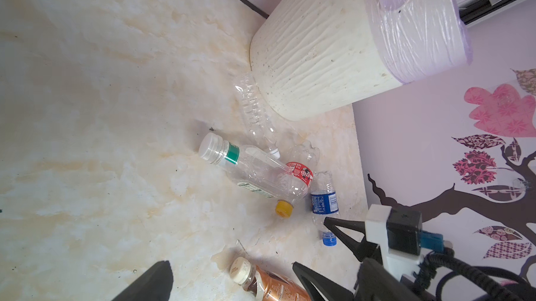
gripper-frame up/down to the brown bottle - down by 22.8 centimeters
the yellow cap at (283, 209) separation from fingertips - 26.6 centimeters
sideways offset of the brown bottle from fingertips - right by 3.5 centimeters
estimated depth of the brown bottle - 30.3 centimeters
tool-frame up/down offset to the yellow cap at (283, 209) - down by 14.6 centimeters
